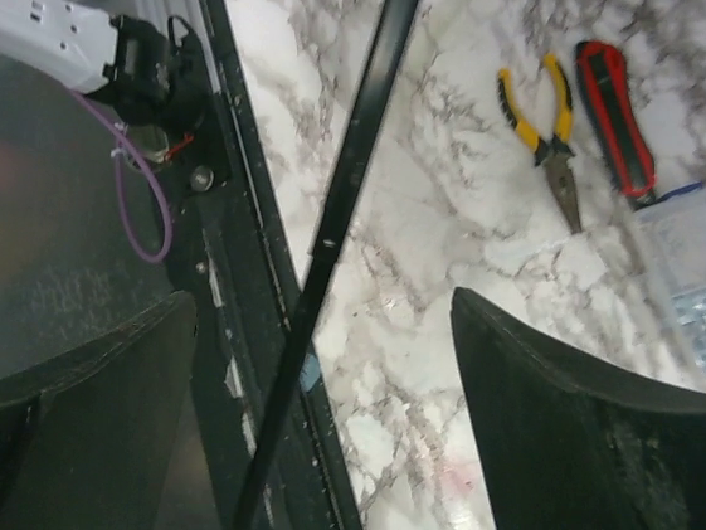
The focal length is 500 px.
### Placing a thin print of this photo face up on a lightbox and looking down, which side would the yellow handle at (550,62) appear on: right or left?
Right

### Would the NumPy slice img[:, :img.shape[1] // 2] include the yellow handle?
No

